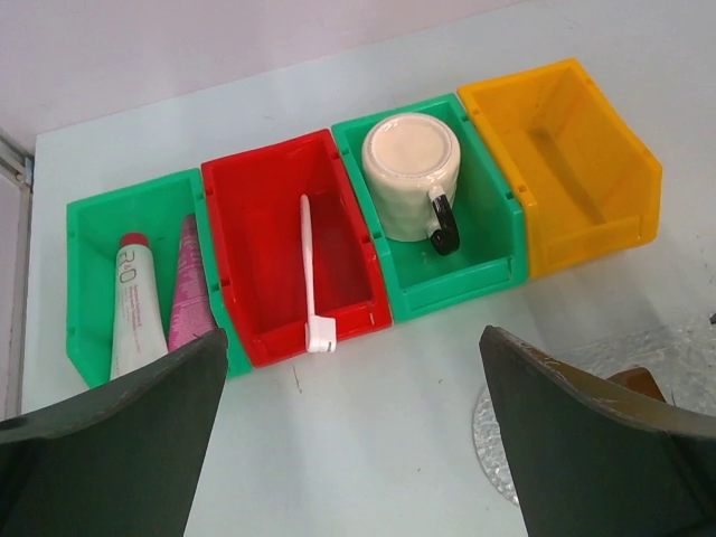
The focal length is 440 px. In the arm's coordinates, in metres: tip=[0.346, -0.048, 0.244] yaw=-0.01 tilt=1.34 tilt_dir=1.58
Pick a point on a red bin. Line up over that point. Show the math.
Red bin: at (258, 179)
Spot straight below the gripper: (389, 419)
Gap right in the image ~ -0.115 m
Gap up in the image ~ 0.216 m
Image right, in the arm's axes = (cos(yaw), sin(yaw)) = (cos(-0.01), sin(-0.01)) = (1.000, -0.010)
Image up, in the arm's axes = (-sin(yaw), cos(yaw)) = (0.010, 1.000)
Move = gap right * image right + gap up * image up = -0.115 * (1.000, -0.010) + 0.216 * (0.010, 1.000) = (-0.113, 0.217) m
Target = tip + move = (0.346, -0.048) + (-0.113, 0.217) = (0.233, 0.169) m
Length of the move = sqrt((-0.113)**2 + 0.217**2) = 0.245 m
Lined up before moving (within 0.02 m)? 0.245 >= 0.02, so no
